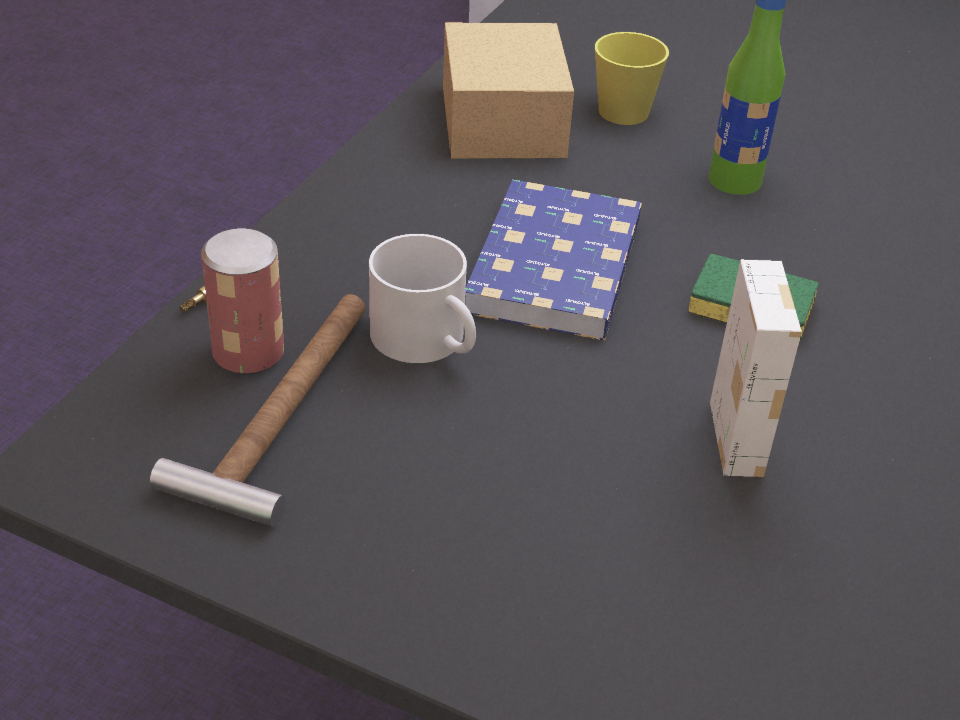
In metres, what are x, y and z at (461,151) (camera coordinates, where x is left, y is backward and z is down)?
(0.021, -1.511, -0.236)

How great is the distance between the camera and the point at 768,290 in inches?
42.66

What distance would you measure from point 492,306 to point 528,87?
1.013 ft

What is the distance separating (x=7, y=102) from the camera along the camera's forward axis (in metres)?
2.856

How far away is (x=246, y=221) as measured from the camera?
256.3cm

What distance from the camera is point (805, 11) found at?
6.046 feet

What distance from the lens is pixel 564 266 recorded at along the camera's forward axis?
52.22 inches

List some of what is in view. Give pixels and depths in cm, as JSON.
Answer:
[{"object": "bottle", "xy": [750, 104], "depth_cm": 141.4}, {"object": "mug", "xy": [419, 312], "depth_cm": 120.7}]

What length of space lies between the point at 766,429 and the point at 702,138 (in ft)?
1.840

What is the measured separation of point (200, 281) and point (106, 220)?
130.9 cm

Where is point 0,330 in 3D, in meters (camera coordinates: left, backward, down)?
(0.823, -2.288, -0.051)

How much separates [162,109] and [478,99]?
1.570m

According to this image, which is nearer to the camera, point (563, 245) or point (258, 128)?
point (563, 245)

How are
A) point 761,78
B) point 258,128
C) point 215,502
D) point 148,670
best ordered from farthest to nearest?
1. point 258,128
2. point 148,670
3. point 761,78
4. point 215,502

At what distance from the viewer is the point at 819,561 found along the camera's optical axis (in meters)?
1.083

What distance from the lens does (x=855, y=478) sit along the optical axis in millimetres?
1157

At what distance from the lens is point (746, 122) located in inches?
56.22

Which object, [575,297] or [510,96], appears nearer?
[575,297]
